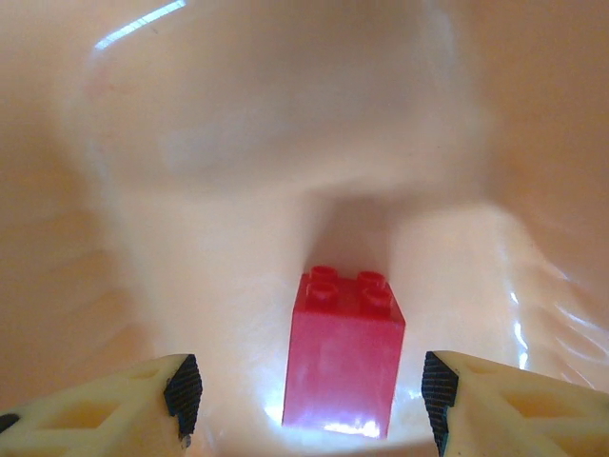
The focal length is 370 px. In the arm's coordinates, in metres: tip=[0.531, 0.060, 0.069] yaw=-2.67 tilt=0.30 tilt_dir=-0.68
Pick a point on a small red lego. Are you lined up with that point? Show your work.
Small red lego: at (347, 321)
Where the gripper would land: (316, 348)
Error right in the picture ≈ 0.009 m
Error up in the picture ≈ 0.008 m
Picture right, in the arm's axes = (cos(yaw), sin(yaw)) = (cos(-2.67), sin(-2.67)) = (-0.891, -0.454)
Picture up, in the arm's axes = (-sin(yaw), cos(yaw)) = (0.454, -0.891)
Move = error right · picture right + error up · picture up = 0.009 · (-0.891, -0.454) + 0.008 · (0.454, -0.891) = (-0.004, -0.011) m
New position = tip + move = (0.531, 0.060) + (-0.004, -0.011) = (0.527, 0.049) m
Length of the move = √((-0.004)² + (-0.011)²) = 0.012 m
Lined up (within 0.02 m)? 0.012 < 0.02, so yes
